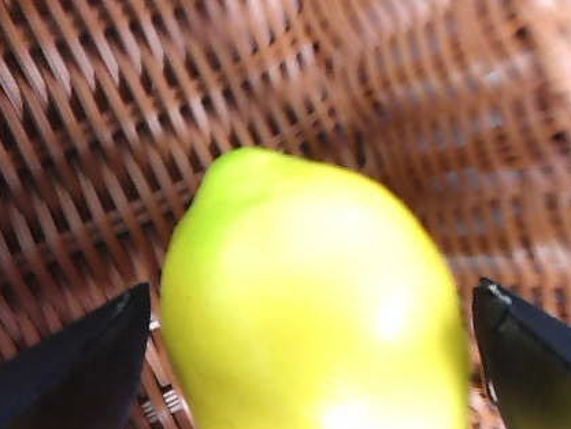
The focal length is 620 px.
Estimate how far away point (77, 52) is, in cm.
14.1
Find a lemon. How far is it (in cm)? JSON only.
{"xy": [318, 328], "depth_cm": 10.4}
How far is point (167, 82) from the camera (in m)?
0.150
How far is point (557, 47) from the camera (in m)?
0.120
